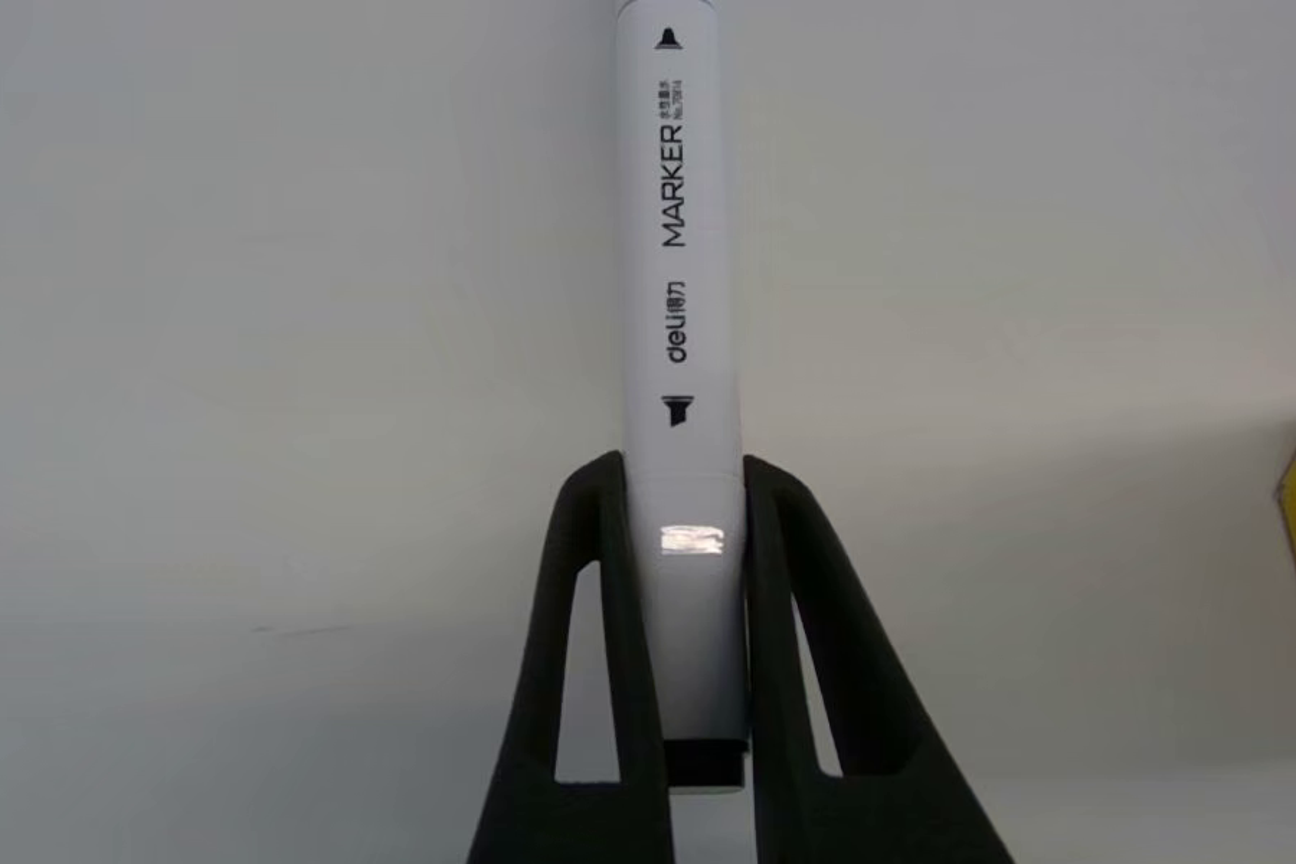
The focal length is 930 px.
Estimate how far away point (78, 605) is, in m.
0.155
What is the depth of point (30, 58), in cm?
16.5
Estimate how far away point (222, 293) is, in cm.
16.3
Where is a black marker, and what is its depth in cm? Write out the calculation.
Pixel: (676, 259)
Opposite edges: (626, 395), (736, 390)
Span in the image = √((736 - 626)² + (395 - 390)²) = 110 px
Real span ≈ 1.4 cm
Depth = focal length · real span / span in the image = 930 · 1.4 / 110 = 11.8 cm
